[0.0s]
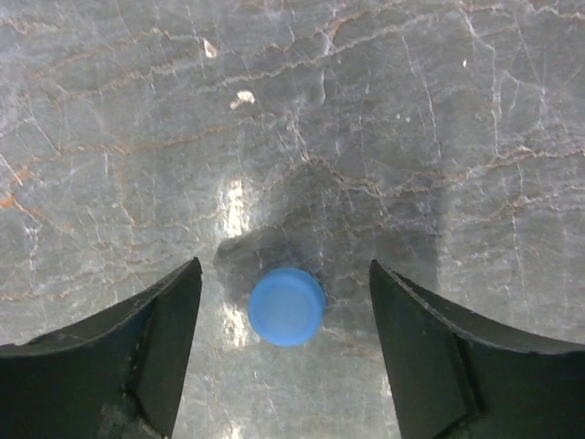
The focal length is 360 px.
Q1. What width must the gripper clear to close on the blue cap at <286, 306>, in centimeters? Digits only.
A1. 3.3

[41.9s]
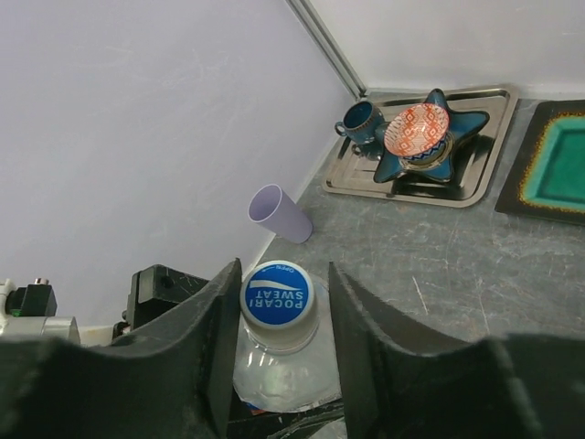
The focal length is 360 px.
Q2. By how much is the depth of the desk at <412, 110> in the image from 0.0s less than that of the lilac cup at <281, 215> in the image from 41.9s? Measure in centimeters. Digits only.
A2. 54.9

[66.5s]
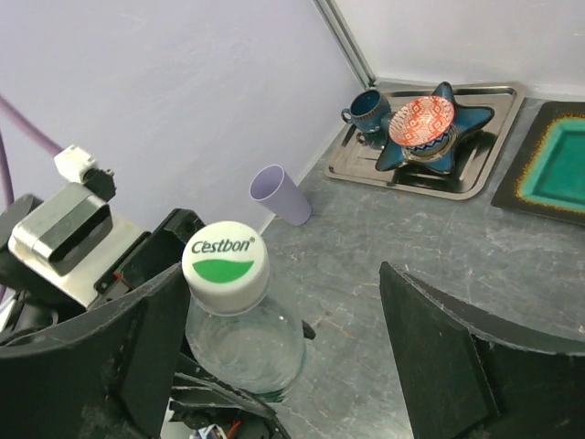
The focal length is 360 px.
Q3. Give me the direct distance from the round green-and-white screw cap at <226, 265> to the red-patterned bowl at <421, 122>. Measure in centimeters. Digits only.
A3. 65.6

